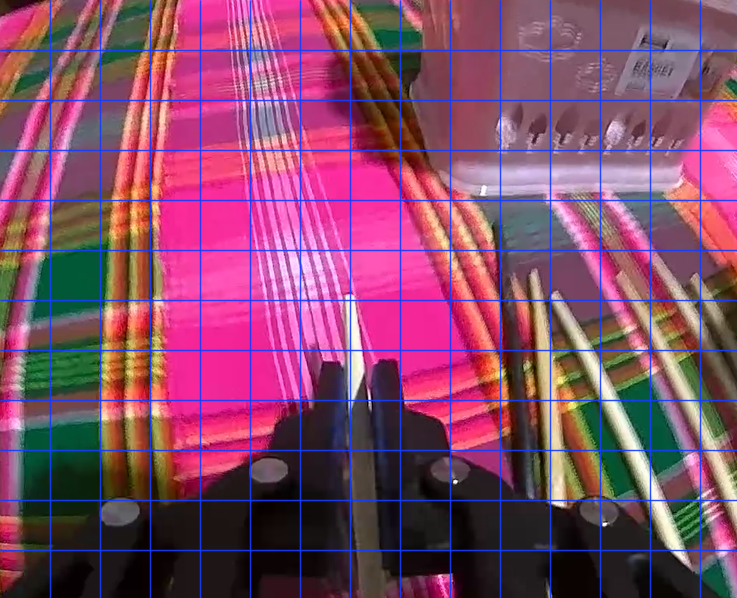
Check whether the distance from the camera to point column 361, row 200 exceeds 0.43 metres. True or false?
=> False
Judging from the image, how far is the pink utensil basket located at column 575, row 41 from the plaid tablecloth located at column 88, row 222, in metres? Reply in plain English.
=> Straight-line distance, the pink utensil basket located at column 575, row 41 to the plaid tablecloth located at column 88, row 222: 0.221 metres.
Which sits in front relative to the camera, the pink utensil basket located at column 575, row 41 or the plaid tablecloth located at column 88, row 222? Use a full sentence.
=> In the comparison between the pink utensil basket located at column 575, row 41 and the plaid tablecloth located at column 88, row 222, the closer to the camera is the pink utensil basket.
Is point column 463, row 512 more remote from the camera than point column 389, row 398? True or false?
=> False
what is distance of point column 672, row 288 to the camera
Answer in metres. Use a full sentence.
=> The z-distance from the camera to point column 672, row 288 is 0.184 metres.
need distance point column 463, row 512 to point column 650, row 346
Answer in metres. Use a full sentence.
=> The vector from point column 463, row 512 to point column 650, row 346 has a length of 0.138 metres.
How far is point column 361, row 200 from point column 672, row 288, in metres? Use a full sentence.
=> Point column 361, row 200 and point column 672, row 288 sit about 0.145 metres from each other.
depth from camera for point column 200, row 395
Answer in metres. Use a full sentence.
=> From the lens, point column 200, row 395 is about 0.155 metres away.
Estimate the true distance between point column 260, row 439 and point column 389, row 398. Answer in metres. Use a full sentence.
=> Measured point to point, point column 260, row 439 and point column 389, row 398 are 0.063 metres apart.
